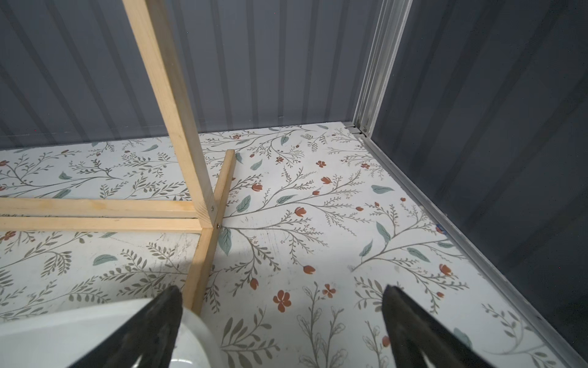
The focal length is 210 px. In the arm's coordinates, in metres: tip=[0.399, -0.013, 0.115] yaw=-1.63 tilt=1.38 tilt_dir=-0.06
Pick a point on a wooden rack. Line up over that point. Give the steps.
Wooden rack: pixel (76, 215)
Going straight down, the gripper lands at: (280, 367)
Offset right in the picture ≈ -0.217 m
Offset up in the picture ≈ 0.103 m
Picture right, in the arm's axes = (cos(yaw), sin(yaw)) = (cos(-1.63), sin(-1.63)) = (-0.059, -0.998)
Picture up, in the arm's axes = (-sin(yaw), cos(yaw)) = (0.998, -0.059)
Move = offset right · picture right + offset up · picture up = -0.217 · (-0.059, -0.998) + 0.103 · (0.998, -0.059) = (0.116, 0.210) m
Goal = tip + move = (0.399, -0.013) + (0.116, 0.210) = (0.515, 0.197) m
Length of the move = √(0.116² + 0.210²) = 0.240 m
Already lined up (within 0.02 m)? 0.240 ≥ 0.02, so no
